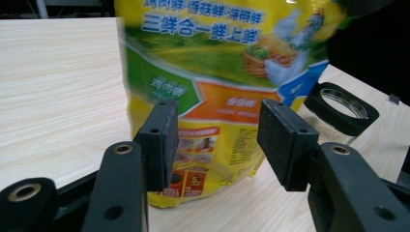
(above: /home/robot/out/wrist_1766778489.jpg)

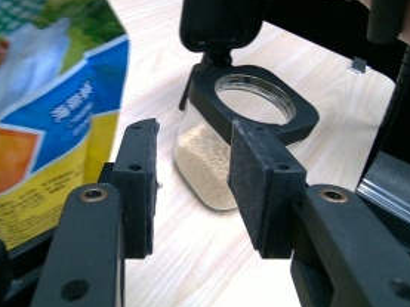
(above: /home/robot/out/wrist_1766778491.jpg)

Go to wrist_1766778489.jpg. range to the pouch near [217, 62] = 4.7 inches
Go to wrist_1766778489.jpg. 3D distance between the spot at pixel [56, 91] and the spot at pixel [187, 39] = 9.7 inches
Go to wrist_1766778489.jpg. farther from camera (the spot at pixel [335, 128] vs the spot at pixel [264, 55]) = the spot at pixel [335, 128]
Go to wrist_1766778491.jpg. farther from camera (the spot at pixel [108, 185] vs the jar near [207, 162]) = the jar near [207, 162]
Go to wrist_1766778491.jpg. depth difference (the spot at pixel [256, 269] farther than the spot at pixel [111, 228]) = 6.4 inches
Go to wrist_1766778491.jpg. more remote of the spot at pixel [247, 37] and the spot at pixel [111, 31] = the spot at pixel [247, 37]
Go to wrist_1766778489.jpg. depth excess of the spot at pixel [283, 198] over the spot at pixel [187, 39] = 4.7 inches
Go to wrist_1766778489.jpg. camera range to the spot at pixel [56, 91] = 10.7 inches
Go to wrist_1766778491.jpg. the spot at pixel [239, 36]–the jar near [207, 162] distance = 4.0 inches
